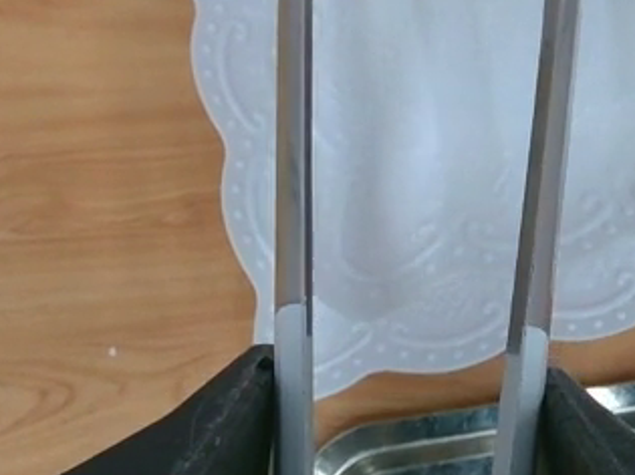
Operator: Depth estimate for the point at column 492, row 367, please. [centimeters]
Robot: 32.4 centimeters
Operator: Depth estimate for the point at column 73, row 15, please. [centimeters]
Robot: 35.0 centimeters
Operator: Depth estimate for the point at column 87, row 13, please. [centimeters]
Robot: 35.0 centimeters
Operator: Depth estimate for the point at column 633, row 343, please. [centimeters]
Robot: 32.8 centimeters
